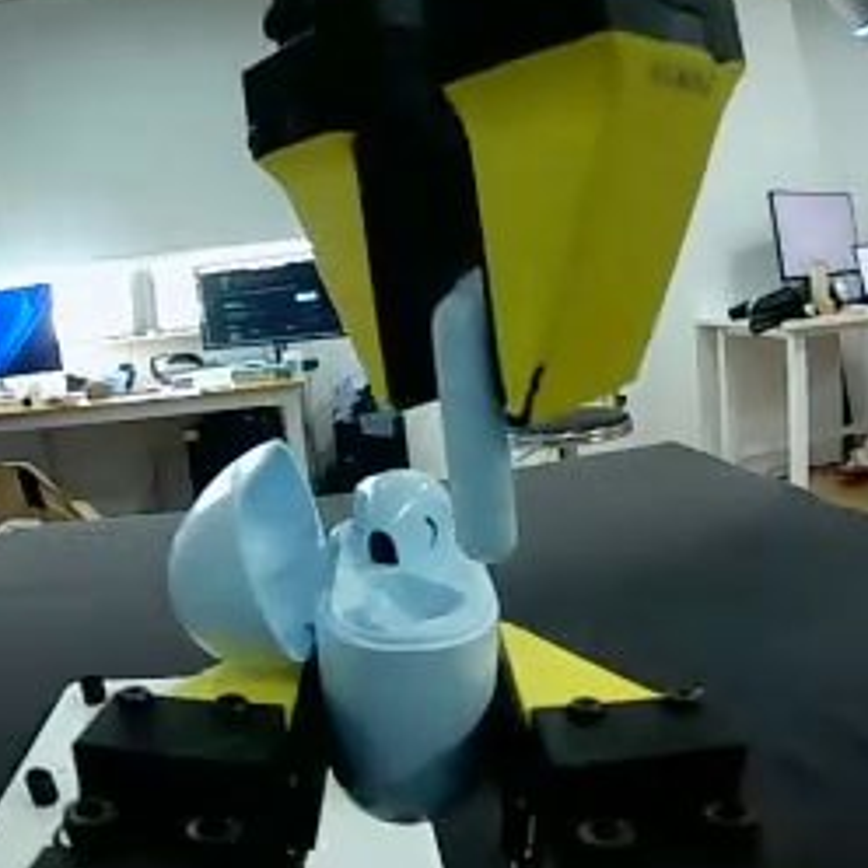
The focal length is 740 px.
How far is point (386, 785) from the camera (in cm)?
8.3
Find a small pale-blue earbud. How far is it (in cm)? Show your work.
Position in the image: (470, 418)
Edge pixels: (453, 287), (492, 561)
Size in the image = √((492 - 453)² + (561 - 287)²) = 277 px
Actual size ≈ 3.2 cm
Depth = focal length × actual size / size in the image = 740 × 3.2 / 277 = 8.5 cm
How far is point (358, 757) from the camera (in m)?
0.085
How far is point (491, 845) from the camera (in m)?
0.195
